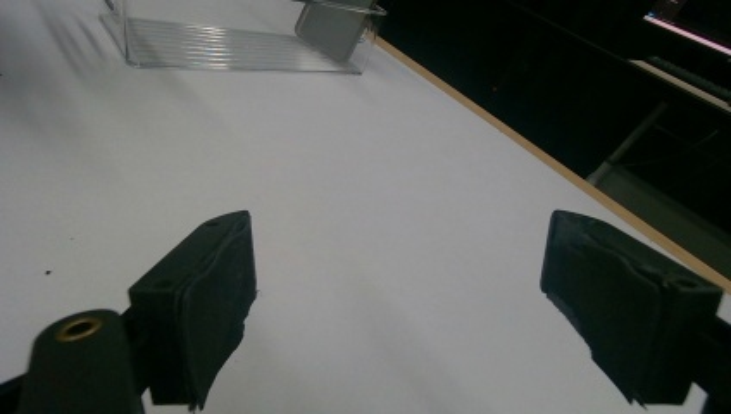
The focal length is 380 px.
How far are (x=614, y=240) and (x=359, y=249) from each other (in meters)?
0.161

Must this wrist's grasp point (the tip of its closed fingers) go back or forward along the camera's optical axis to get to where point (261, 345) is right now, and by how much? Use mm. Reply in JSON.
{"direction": "forward", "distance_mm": 51}

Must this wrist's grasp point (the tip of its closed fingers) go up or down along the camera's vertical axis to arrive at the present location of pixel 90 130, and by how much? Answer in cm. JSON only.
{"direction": "up", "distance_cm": 5.3}

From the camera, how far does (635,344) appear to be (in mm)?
70

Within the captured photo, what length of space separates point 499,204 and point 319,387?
231 mm

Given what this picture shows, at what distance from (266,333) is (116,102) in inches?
7.84

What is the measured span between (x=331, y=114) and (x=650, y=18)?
1.523 meters

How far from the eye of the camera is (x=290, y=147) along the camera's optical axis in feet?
0.939

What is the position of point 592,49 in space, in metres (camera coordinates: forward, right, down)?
(0.988, 0.605, -0.419)

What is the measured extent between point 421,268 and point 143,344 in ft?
0.618

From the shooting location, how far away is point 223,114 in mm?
289

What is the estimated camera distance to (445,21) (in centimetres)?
148.6

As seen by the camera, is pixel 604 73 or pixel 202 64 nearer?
pixel 202 64

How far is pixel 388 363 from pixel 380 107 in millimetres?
283

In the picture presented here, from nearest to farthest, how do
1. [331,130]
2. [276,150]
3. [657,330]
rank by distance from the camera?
[657,330], [276,150], [331,130]

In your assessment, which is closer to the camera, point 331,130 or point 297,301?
point 297,301

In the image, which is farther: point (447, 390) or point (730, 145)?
point (730, 145)

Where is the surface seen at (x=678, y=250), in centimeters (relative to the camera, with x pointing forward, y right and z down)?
(43.4, 36.7, 5.2)

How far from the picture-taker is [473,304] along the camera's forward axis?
226 millimetres

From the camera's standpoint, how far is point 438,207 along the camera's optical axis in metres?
0.293

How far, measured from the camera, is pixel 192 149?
247 mm

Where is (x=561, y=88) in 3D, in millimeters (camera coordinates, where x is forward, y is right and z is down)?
(1567, 826, -496)

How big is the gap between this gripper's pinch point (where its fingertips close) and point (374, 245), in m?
0.125

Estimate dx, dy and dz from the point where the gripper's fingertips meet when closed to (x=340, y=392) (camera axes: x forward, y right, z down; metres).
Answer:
(0.048, -0.019, 0.073)

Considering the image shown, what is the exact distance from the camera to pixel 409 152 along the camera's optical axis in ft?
1.132

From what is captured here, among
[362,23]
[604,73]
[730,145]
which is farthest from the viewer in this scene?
[730,145]

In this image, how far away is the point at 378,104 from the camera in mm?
404
